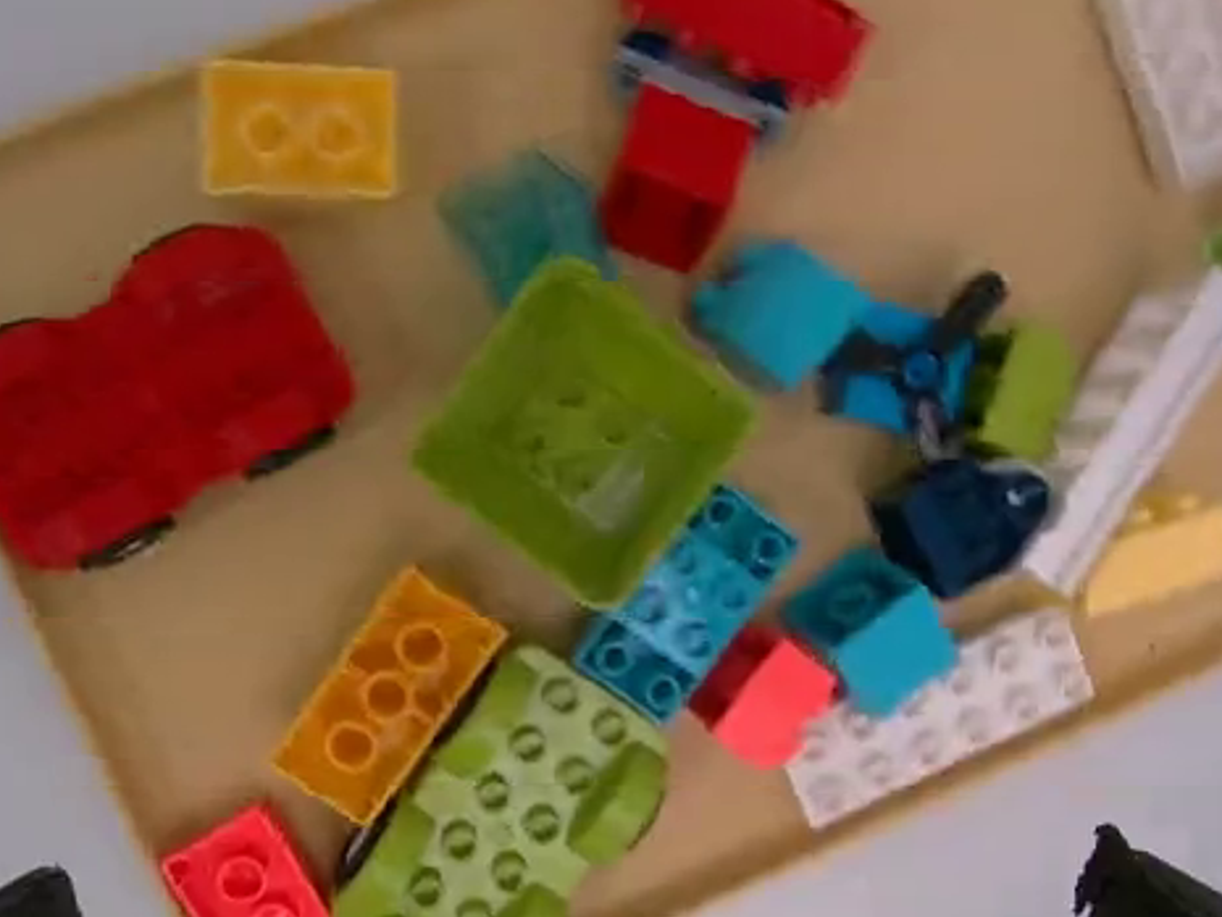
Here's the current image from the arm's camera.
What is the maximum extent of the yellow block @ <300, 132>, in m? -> About 0.048 metres
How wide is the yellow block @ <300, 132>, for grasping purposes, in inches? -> About 1.3 inches
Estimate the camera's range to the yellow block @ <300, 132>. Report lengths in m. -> About 0.258 metres
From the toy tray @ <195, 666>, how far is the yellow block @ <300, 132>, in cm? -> About 14.5 centimetres
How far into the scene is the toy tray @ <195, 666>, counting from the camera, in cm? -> About 28.6 centimetres
